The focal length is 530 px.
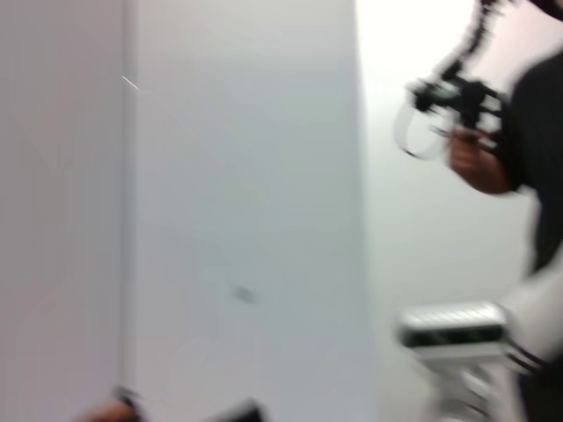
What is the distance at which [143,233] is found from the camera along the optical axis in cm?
100.0

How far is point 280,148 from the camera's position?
102.0cm

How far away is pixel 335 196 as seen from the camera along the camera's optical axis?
1.01 metres

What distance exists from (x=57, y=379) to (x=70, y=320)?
0.287 ft

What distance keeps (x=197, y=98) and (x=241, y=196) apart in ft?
0.69

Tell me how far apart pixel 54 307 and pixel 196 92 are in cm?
47.3

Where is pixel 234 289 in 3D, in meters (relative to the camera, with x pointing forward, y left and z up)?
(0.985, 0.076, -0.141)

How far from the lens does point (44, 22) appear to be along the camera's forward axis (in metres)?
0.82

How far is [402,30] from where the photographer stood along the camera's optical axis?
1.57 metres

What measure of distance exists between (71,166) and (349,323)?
1.812ft

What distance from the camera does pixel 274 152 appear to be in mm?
1019

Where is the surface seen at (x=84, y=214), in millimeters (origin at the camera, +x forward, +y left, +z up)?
(881, 312, -2)

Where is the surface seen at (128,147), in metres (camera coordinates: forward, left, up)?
(1.017, 0.278, 0.126)

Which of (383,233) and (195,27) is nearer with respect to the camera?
(195,27)

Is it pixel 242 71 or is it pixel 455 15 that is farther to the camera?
pixel 455 15

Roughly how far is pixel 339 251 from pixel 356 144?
208 millimetres

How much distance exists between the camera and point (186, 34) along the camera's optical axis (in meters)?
1.05

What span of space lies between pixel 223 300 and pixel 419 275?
0.76 m

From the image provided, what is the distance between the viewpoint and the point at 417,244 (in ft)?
5.11

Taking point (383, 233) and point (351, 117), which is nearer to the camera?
point (351, 117)

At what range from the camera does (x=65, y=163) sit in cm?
84.2
